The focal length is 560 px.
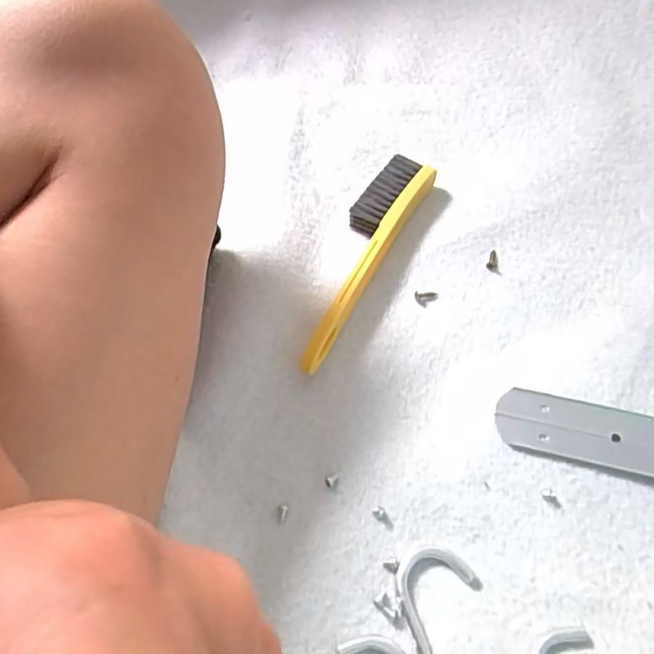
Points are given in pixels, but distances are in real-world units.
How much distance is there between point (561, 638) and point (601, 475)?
84 mm

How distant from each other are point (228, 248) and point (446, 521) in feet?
0.660

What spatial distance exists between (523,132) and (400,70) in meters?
0.109

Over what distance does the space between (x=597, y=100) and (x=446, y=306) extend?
239 mm

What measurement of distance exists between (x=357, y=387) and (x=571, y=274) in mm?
164

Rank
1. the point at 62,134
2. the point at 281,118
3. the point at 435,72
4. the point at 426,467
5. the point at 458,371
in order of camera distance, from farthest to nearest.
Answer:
the point at 435,72 → the point at 281,118 → the point at 458,371 → the point at 426,467 → the point at 62,134

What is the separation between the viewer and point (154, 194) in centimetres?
22.6

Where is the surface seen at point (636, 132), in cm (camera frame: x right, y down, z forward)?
(24.0, -15.1, 43.3)

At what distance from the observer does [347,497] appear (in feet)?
0.938

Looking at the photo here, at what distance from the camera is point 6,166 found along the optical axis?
0.675 ft

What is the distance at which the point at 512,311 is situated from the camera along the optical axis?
352mm

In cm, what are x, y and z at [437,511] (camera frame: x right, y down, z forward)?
(5.5, 9.3, 28.6)

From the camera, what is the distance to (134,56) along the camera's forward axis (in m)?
0.220

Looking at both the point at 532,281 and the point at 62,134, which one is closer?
the point at 62,134

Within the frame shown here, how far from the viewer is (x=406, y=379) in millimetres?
325

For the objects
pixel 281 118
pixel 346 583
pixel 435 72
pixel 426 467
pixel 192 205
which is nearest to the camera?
pixel 192 205

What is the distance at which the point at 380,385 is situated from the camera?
0.321m

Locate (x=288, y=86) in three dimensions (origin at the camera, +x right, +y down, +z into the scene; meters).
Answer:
(-0.029, -0.186, 0.429)

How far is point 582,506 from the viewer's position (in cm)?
29.2

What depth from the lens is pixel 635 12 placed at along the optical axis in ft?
1.699

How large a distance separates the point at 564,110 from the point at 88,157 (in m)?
0.373

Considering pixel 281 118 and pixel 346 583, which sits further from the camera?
pixel 281 118

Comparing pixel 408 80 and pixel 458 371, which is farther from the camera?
pixel 408 80
